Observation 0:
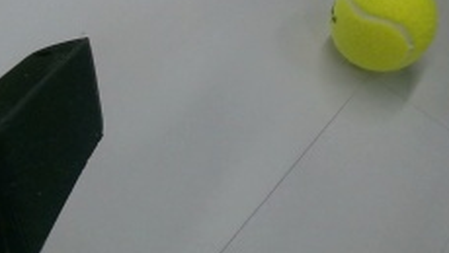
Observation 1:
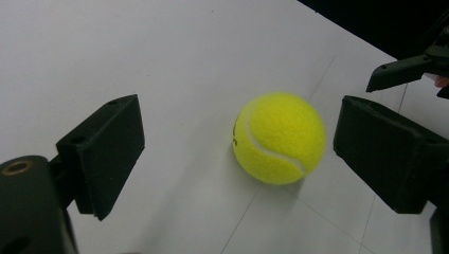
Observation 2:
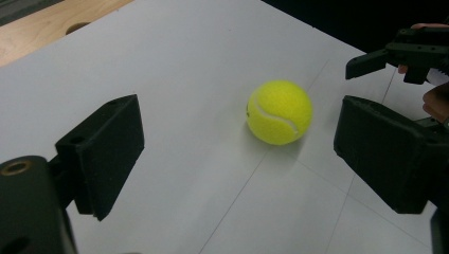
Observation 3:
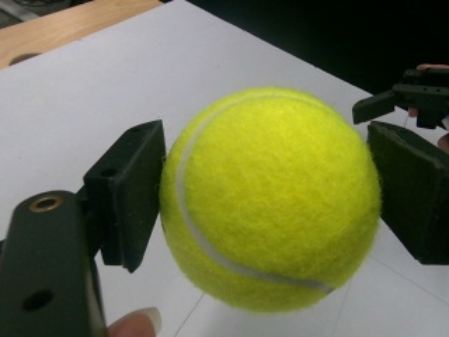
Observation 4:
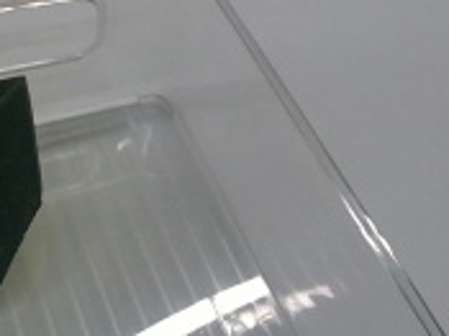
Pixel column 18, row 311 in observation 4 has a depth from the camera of 20 cm.
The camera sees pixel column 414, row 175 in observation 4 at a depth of 27 cm.
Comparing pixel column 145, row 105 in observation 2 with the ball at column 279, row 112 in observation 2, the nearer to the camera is the ball at column 279, row 112 in observation 2.
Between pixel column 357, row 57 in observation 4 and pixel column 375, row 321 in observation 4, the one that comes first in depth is pixel column 375, row 321 in observation 4.
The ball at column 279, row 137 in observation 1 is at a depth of 14 cm.
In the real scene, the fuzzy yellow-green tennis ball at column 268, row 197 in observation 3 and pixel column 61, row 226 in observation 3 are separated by 4 cm, point to point.
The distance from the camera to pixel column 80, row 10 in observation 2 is 37 cm.
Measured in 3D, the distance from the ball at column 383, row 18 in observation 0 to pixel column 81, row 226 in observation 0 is 20 cm.
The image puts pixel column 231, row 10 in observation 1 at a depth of 28 cm.
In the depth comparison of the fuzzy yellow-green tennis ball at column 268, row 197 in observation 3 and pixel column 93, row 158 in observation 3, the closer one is the fuzzy yellow-green tennis ball at column 268, row 197 in observation 3.
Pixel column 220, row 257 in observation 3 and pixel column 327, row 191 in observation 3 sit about 3 cm from each other.
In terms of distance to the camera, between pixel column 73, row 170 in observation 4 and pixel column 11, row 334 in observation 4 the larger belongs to pixel column 73, row 170 in observation 4.
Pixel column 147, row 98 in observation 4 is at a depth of 26 cm.
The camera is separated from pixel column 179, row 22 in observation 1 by 25 cm.
